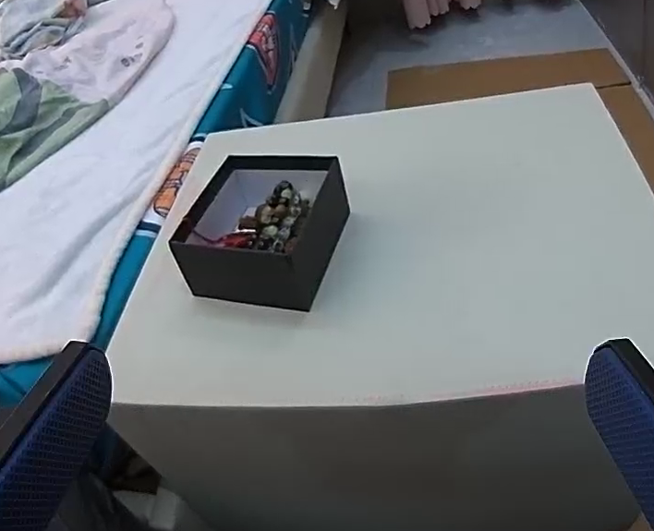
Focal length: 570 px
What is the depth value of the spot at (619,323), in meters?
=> 0.339 metres
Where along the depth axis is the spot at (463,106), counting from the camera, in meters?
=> 0.577 metres
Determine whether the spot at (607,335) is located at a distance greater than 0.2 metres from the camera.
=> yes
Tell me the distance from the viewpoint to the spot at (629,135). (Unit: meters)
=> 1.167 metres
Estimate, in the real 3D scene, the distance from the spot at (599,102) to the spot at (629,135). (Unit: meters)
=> 0.784 metres
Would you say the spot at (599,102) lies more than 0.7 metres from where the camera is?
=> no
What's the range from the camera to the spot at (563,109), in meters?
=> 0.528 metres
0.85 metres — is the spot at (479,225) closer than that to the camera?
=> yes
